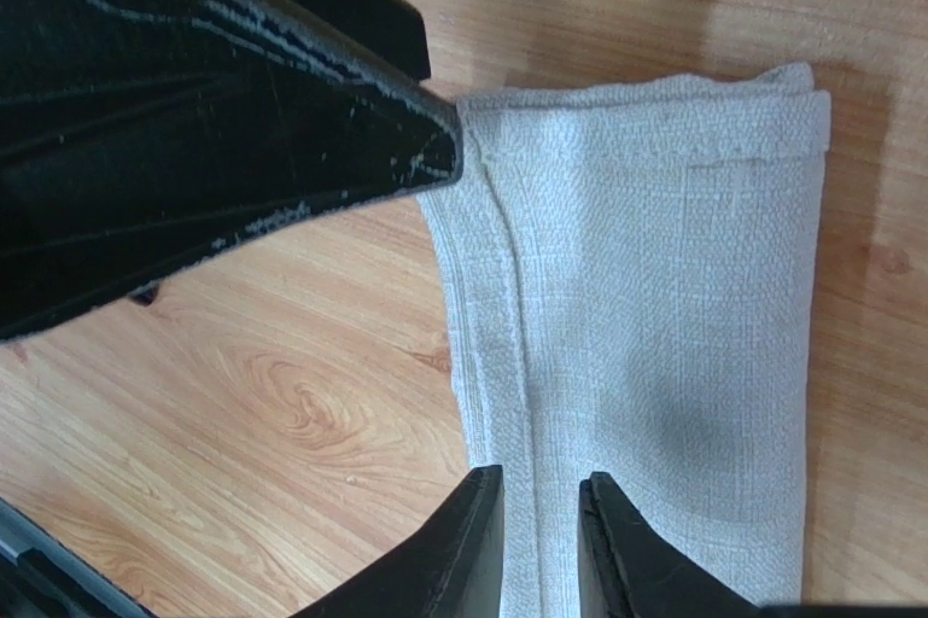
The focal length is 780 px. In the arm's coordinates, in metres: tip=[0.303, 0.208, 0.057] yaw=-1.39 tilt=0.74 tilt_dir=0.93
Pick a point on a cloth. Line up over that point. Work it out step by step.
Cloth: pixel (622, 223)
Going straight down, the gripper lands at: (614, 430)
Offset right in the image ~ 0.002 m
Offset up in the image ~ 0.046 m
Image right, in the arm's axes = (cos(yaw), sin(yaw)) = (cos(-1.39), sin(-1.39)) = (0.180, -0.984)
Image up, in the arm's axes = (-sin(yaw), cos(yaw)) = (0.984, 0.180)
Move = offset right * image right + offset up * image up = 0.002 * (0.180, -0.984) + 0.046 * (0.984, 0.180) = (0.046, 0.006) m
Goal = tip + move = (0.303, 0.208) + (0.046, 0.006) = (0.349, 0.214) m
Length of the move = sqrt(0.046**2 + 0.006**2) = 0.046 m
Lined up to begin with (within 0.02 m)? 0.046 >= 0.02, so no
